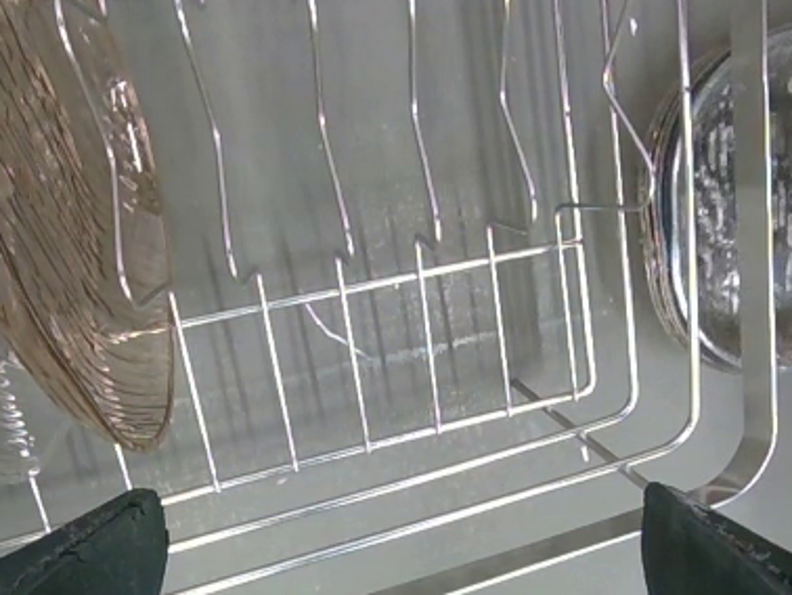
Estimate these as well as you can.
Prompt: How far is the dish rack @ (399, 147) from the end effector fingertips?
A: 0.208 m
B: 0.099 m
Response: A

